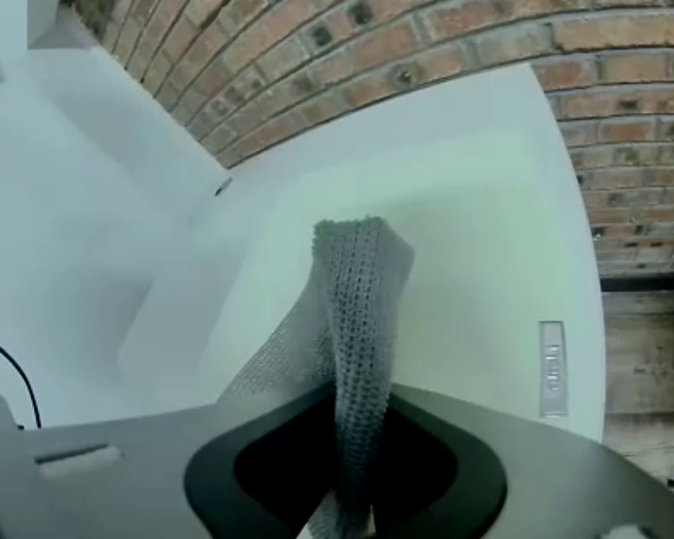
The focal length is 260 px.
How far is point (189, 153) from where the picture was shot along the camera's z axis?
2.223 ft

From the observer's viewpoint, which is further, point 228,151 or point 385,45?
point 228,151

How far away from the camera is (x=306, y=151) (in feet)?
1.581

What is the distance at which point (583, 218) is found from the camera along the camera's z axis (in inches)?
5.43

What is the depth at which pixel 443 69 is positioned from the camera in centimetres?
32.3

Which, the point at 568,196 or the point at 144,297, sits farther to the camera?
the point at 144,297

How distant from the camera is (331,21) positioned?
1.015ft

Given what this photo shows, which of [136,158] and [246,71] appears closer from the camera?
[246,71]

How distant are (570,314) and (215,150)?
84.8 cm

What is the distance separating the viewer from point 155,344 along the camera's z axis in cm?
45.4

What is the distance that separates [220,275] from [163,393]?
0.217 metres

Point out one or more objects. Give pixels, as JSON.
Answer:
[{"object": "cloth", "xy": [354, 340]}, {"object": "board", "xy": [494, 254]}]

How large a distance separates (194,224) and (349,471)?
72.4 centimetres

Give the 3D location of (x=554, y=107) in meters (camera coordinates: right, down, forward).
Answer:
(0.350, -0.263, 0.291)

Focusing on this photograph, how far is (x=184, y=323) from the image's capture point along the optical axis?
0.419 m

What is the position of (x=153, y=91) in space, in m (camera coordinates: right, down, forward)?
(-0.508, -0.471, 0.537)

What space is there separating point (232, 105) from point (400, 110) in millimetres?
404

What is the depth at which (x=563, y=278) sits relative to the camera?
132 mm
